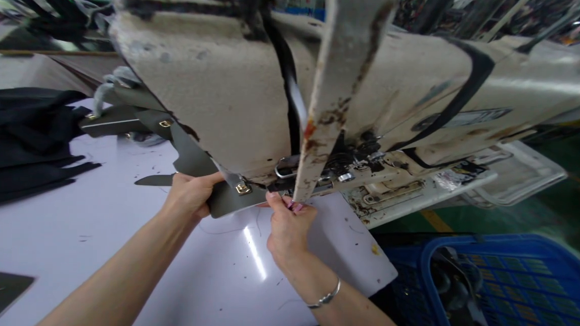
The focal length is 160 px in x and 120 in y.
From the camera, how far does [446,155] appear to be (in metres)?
0.216

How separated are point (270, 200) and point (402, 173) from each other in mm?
277

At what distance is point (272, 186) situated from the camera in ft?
0.593

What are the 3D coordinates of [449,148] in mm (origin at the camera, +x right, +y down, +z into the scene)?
(244, -31, 201)

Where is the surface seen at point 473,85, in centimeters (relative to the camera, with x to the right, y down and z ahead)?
(11.2, -6.4, 8.0)

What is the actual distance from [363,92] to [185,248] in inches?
18.10

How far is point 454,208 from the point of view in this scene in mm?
1081

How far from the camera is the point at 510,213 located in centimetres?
113.3

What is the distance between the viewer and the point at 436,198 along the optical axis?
40.7 cm

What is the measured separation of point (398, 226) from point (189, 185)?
1.342 metres

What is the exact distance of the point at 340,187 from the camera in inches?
11.70

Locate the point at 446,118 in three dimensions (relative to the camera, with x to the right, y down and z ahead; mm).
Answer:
(119, -46, 101)

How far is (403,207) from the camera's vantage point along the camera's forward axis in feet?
1.286

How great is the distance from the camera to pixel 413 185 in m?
0.416

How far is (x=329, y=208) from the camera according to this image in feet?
1.253

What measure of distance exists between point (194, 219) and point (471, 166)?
0.831m

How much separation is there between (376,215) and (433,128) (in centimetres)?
36.4
